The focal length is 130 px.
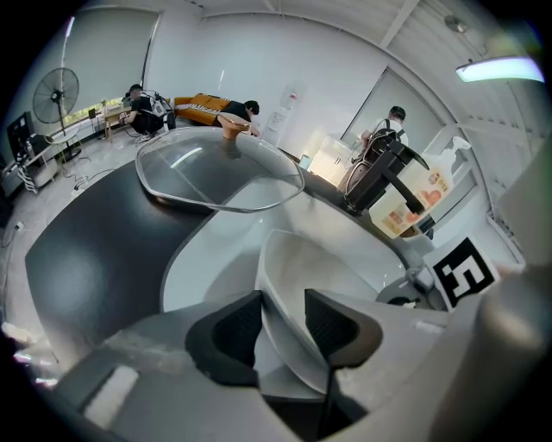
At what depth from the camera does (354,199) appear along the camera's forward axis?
0.272m

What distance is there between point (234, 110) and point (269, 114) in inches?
30.59

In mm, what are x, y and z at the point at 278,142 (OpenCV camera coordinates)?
(12, -1420, 2085)

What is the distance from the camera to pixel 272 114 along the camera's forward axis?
1.752 meters

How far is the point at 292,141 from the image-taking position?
6.956ft

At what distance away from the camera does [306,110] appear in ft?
5.622

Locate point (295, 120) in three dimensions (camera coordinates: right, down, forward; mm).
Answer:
(305, -1749, 1866)

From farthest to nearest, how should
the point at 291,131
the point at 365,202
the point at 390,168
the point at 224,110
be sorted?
the point at 291,131 > the point at 224,110 > the point at 365,202 > the point at 390,168

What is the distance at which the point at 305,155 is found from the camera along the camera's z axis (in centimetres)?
203.9

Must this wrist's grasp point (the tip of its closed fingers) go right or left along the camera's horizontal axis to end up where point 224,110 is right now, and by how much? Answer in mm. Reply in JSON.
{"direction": "left", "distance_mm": 680}

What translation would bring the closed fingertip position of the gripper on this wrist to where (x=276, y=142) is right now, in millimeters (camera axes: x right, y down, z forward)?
(-26, -1469, 1969)

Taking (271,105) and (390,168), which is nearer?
(390,168)

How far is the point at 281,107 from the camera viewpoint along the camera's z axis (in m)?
1.665

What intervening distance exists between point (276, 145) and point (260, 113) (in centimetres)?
68.1

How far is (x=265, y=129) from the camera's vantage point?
1959 mm

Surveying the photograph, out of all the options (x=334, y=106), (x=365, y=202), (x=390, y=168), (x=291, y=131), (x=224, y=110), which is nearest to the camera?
(x=390, y=168)

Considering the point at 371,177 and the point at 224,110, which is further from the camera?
the point at 224,110

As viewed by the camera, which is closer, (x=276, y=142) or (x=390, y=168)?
(x=390, y=168)

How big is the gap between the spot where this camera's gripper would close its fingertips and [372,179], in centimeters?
28.4

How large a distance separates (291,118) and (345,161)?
1.166m

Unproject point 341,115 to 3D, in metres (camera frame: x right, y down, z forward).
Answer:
(1.031, -1.729, 1.601)

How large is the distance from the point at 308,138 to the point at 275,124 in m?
0.611

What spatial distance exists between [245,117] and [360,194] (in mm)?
1833

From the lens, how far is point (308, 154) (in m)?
2.195

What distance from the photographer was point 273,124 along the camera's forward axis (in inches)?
73.46

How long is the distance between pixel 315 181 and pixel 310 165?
191.5cm
